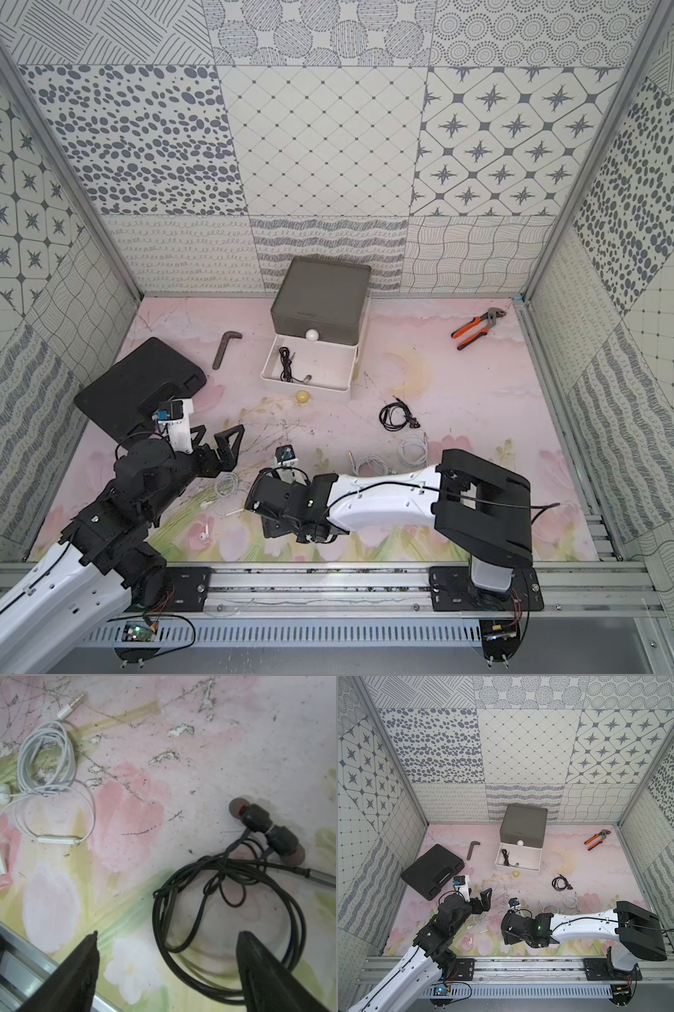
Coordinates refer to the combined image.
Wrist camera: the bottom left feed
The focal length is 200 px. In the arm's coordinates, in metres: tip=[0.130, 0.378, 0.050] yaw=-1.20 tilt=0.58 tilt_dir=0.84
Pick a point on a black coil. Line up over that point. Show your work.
Black coil: at (278, 838)
Going straight down, the gripper lands at: (184, 915)
Gap right in the image ≈ 0.053 m
Gap up in the image ≈ 0.048 m
Image right, in the arm's axes = (cos(yaw), sin(yaw)) = (cos(-1.20), sin(-1.20)) = (0.362, -0.932)
Image up, in the arm's axes = (-sin(yaw), cos(yaw)) = (0.932, 0.362)
Move = gap right × image right + gap up × image up = 0.053 × (0.362, -0.932) + 0.048 × (0.932, 0.362) = (0.064, -0.032) m
New position = tip + move = (0.130, 0.378) + (0.064, -0.032) = (0.194, 0.346) m
Length of the move = √(0.064² + (-0.032)²) = 0.072 m
Lined up to begin with (within 0.02 m)? 0.072 ≥ 0.02, so no
